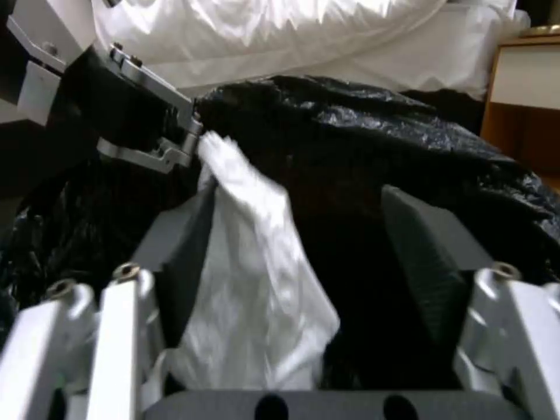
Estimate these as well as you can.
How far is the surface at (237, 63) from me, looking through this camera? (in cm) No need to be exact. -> The camera is 64 cm from the surface at (237, 63).
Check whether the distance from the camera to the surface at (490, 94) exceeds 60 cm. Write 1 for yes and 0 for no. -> 1
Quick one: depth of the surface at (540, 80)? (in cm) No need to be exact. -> The camera is 89 cm from the surface at (540, 80).
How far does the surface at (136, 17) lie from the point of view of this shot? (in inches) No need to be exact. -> It's 22 in away.
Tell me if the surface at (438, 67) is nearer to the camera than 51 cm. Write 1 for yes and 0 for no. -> 0
